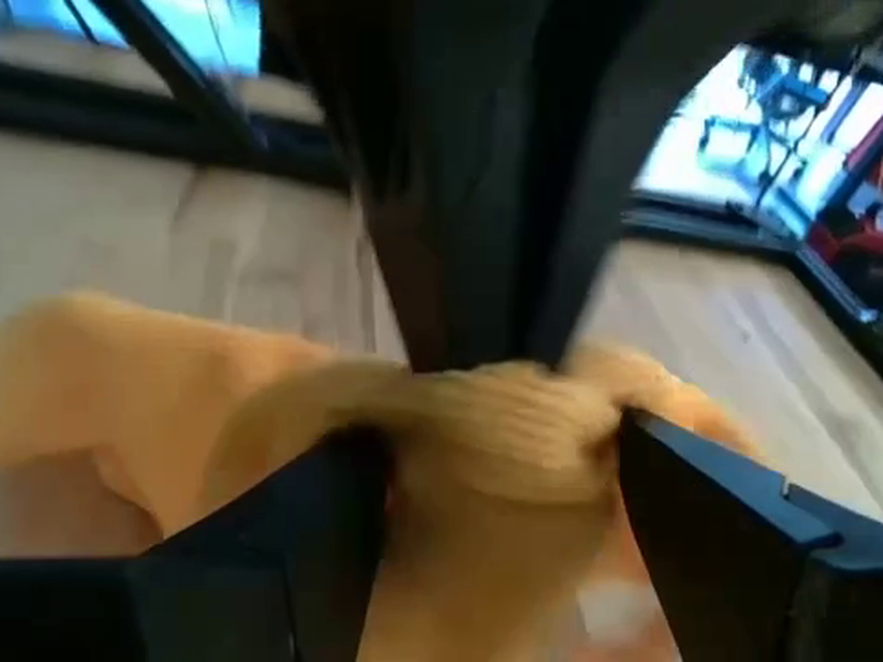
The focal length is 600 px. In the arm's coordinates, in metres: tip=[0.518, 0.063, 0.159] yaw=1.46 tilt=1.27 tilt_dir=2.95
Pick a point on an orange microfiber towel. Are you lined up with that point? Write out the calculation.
Orange microfiber towel: at (192, 398)
Spot straight below the gripper: (513, 434)
Error right in the picture ≈ -0.082 m
Error up in the picture ≈ 0.067 m
Picture right, in the arm's axes = (cos(yaw), sin(yaw)) = (cos(1.46), sin(1.46)) = (0.111, 0.994)
Picture up, in the arm's axes = (-sin(yaw), cos(yaw)) = (-0.994, 0.111)
Move = error right × picture right + error up × picture up = -0.082 × (0.111, 0.994) + 0.067 × (-0.994, 0.111) = (-0.076, -0.074) m
Goal = tip + move = (0.518, 0.063) + (-0.076, -0.074) = (0.442, -0.011) m
Length of the move = √((-0.076)² + (-0.074)²) = 0.106 m
Lined up (within 0.02 m)? 0.106 ≥ 0.02, so no
